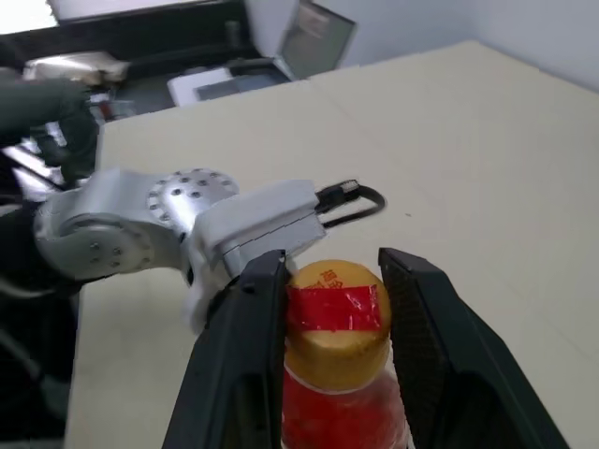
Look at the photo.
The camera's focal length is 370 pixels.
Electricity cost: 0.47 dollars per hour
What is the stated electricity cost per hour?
The electricity cost is 0.47 dollars per hour.

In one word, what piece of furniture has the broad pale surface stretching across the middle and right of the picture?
Table

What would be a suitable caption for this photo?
A robot gripper holds a red item with a yellow top above a pale table, with another robot arm nearby.

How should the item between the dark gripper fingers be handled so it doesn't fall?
Keep a steady, gentle grip.

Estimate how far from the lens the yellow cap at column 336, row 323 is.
About 0.088 metres

